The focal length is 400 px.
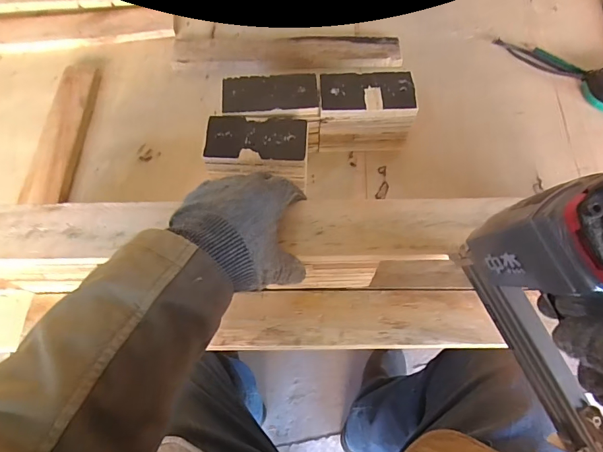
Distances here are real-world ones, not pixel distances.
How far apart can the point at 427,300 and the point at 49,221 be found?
399 mm

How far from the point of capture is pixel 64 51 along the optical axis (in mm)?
623

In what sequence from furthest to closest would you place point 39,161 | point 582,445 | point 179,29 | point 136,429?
point 179,29, point 39,161, point 582,445, point 136,429

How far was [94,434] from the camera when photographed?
213mm

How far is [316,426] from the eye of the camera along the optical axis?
0.942m

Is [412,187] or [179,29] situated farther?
[179,29]

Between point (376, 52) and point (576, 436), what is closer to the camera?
point (576, 436)

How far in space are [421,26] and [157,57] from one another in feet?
1.368

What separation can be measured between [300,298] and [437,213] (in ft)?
0.571

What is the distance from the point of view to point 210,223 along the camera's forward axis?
0.303 m

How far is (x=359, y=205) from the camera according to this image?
386 millimetres

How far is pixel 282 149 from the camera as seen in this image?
1.472 ft

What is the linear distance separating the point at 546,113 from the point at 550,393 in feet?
1.378

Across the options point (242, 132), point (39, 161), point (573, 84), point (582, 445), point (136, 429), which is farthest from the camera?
point (573, 84)

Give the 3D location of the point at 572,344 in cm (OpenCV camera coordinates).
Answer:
(14.7, 6.5, 21.5)

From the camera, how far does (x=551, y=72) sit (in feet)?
1.950

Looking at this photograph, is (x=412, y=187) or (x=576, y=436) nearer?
(x=576, y=436)

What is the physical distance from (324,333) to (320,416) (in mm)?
617

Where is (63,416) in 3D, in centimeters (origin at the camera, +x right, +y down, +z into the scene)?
(-12.6, 10.1, 21.0)

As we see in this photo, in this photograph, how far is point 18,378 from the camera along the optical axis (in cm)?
22.1

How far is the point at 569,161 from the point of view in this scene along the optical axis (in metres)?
0.539

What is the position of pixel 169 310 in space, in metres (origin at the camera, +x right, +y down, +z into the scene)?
(-0.084, 0.054, 0.253)

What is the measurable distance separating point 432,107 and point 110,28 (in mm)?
521
